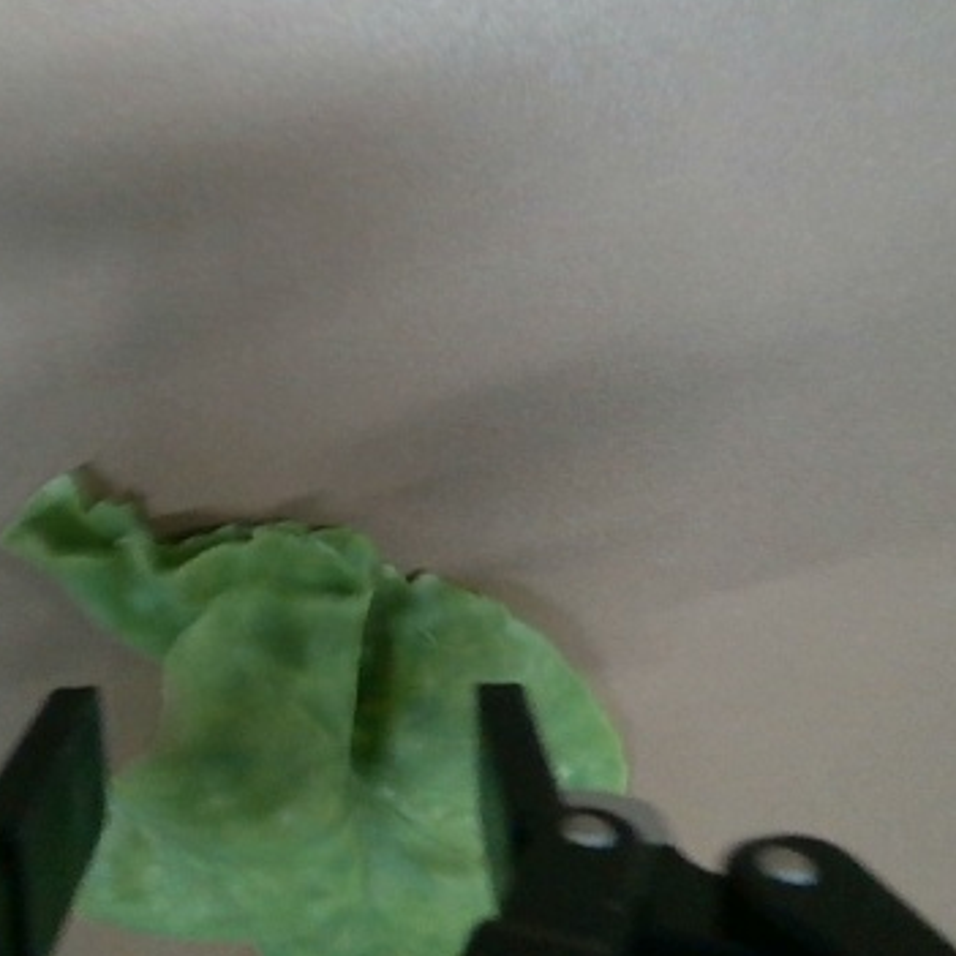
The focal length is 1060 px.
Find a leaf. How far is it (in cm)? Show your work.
Pixel: (292, 818)
Endpoints: (199, 938), (364, 537)
Size in the image = √((364 − 199)² + (938 − 537)²) = 434 px
Real size ≈ 6.7 cm
Distance = focal length × real size ÷ size in the image = 1060 × 6.7 ÷ 434 = 16.4 cm
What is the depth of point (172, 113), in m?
0.16
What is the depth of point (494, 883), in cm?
13.2
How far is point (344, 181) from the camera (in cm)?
16.5
